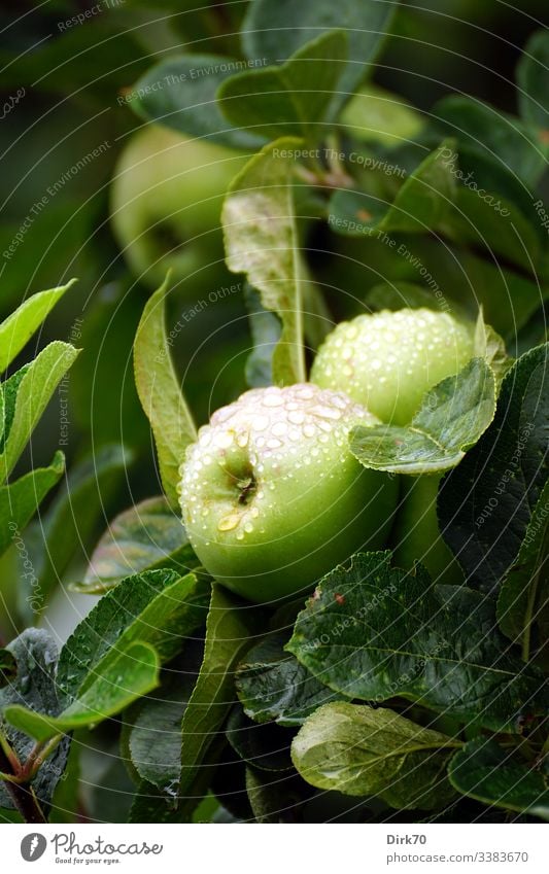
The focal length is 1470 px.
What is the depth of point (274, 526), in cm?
40.4
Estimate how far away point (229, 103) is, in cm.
55.5
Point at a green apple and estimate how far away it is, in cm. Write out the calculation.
Pixel: (396, 396)
Edge pixels: (387, 310), (433, 578)
Size in the image = √((433 − 387)² + (578 − 310)²) = 272 px
True size ≈ 8.2 cm
Depth = focal length × true size / size in the image = 1470 × 8.2 / 272 = 44.3 cm
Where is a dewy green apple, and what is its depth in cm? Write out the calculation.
Pixel: (281, 491)
Edge pixels: (228, 586), (339, 392)
Size in the image = √((339 − 228)² + (586 − 392)²) = 224 px
True size ≈ 6.2 cm
Depth = focal length × true size / size in the image = 1470 × 6.2 / 224 = 40.7 cm
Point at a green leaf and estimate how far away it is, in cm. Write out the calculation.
Pixel: (414, 643)
Edge pixels: (307, 602), (546, 695)
Size in the image = √((546 − 307)² + (695 − 602)²) = 256 px
True size ≈ 6.9 cm
Depth = focal length × true size / size in the image = 1470 × 6.9 / 256 = 39.6 cm
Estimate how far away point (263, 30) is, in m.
0.624
